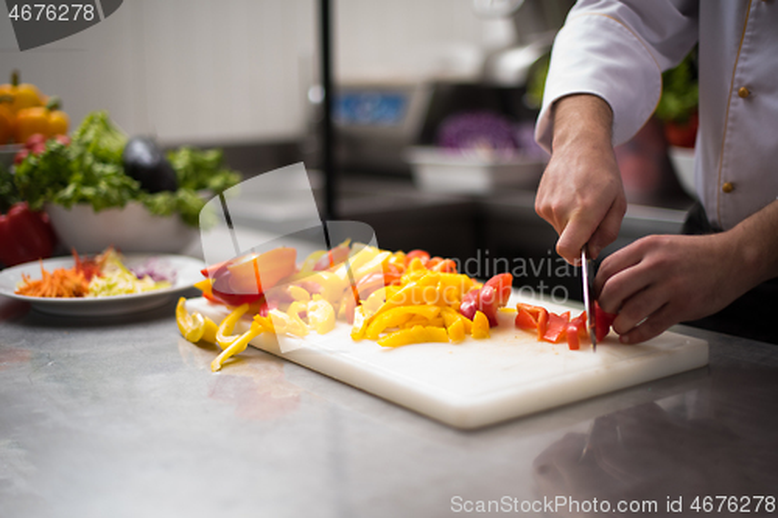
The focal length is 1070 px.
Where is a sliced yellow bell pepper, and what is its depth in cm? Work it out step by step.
Pixel: (399, 318)
Opposite edges: (364, 333), (439, 307)
Size in pixels = √((439 - 364)² + (333 - 307)²) = 79 px
Physical size ≈ 7.1 cm
Depth = focal length · physical size / size in pixels = 1070 · 7.1 / 79 = 96.2 cm
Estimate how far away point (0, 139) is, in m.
1.400
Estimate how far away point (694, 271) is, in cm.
90.6
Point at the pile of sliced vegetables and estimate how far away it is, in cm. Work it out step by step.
Pixel: (360, 301)
Opposite edges: (179, 301), (609, 325)
Size in pixels = √((609 - 179)² + (325 - 301)²) = 431 px
Physical size ≈ 40.2 cm
Depth = focal length · physical size / size in pixels = 1070 · 40.2 / 431 = 99.8 cm
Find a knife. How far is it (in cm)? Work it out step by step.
Pixel: (588, 294)
Opposite edges: (584, 245), (595, 352)
Size in pixels = √((595 - 584)² + (352 - 245)²) = 108 px
Physical size ≈ 9.2 cm
Depth = focal length · physical size / size in pixels = 1070 · 9.2 / 108 = 91.1 cm
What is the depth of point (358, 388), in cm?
89.3
